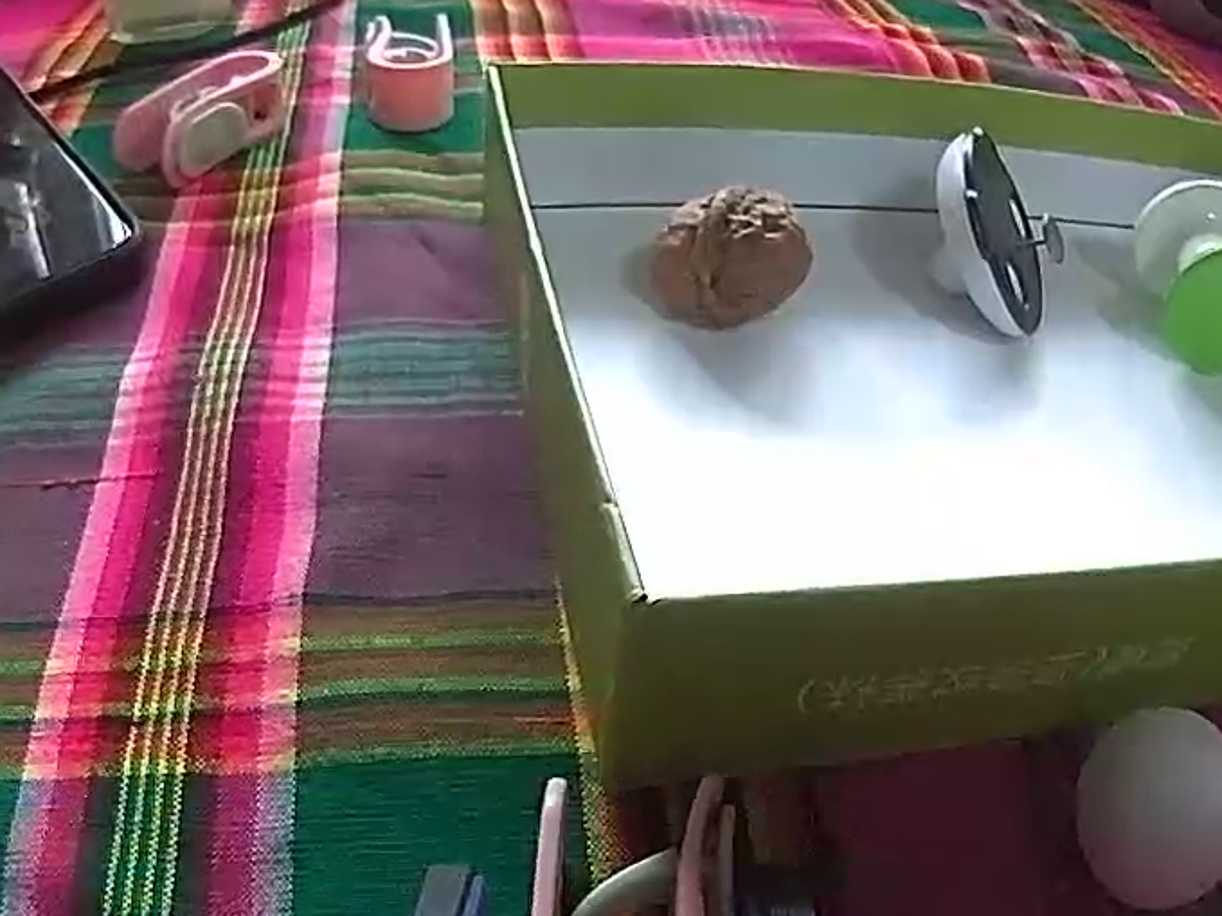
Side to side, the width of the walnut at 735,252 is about 30 millimetres.
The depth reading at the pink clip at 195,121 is 219 millimetres.
